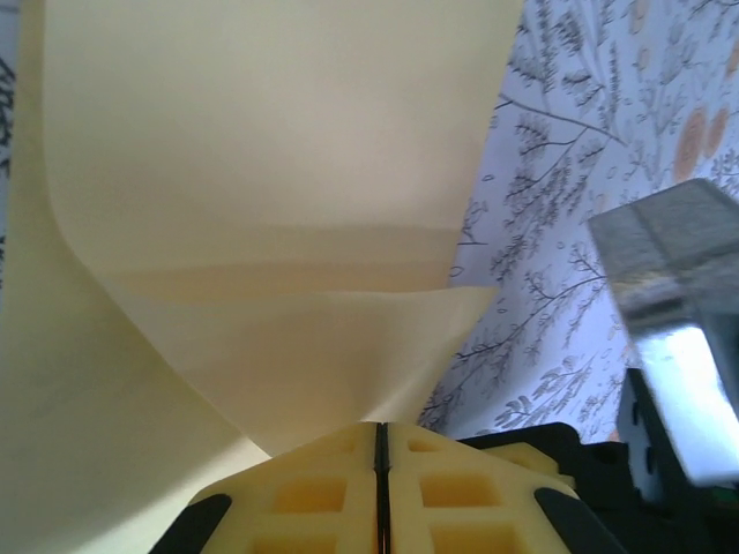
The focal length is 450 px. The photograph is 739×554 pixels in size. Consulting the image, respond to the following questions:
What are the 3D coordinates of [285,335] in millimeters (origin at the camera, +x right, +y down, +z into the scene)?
(-18, 12, 95)

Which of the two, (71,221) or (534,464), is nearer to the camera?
(71,221)

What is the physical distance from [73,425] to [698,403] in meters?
0.096

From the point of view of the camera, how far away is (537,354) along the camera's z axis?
183 mm

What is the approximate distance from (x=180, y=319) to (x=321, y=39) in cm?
5.6

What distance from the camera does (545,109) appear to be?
0.438 feet

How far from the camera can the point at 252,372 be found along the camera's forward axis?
0.092m

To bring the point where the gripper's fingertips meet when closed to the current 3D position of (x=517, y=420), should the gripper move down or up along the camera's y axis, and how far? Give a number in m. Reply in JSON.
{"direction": "down", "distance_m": 0.026}

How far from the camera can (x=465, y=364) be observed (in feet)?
0.485

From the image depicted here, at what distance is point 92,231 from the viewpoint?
6.6 centimetres

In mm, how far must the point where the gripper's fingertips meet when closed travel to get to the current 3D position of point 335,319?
28

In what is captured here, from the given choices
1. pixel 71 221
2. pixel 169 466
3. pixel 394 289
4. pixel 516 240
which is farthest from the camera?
pixel 516 240

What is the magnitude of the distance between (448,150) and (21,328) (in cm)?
9.2

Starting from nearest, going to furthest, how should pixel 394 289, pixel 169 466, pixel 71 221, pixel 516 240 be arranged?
pixel 71 221
pixel 169 466
pixel 394 289
pixel 516 240

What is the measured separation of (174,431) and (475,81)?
103 millimetres

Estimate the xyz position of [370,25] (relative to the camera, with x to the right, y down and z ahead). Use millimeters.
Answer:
(-1, -49, 86)

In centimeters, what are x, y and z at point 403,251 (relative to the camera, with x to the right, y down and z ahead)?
(0.7, -0.7, 11.2)

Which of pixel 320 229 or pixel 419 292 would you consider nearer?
pixel 320 229

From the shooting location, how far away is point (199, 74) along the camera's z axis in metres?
0.069

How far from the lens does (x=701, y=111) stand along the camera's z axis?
22.5 centimetres

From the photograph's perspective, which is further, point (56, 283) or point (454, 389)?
point (454, 389)

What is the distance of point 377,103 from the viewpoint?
0.093 meters

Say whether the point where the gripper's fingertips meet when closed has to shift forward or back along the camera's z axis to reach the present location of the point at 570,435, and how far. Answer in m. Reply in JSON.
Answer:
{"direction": "forward", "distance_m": 0.026}

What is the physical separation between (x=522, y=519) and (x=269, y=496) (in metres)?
0.035

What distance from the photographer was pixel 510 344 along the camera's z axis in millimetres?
165

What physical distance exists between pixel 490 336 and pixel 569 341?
0.227 feet

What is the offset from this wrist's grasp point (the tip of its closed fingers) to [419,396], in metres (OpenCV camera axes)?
(0.011, 0.000, 0.035)
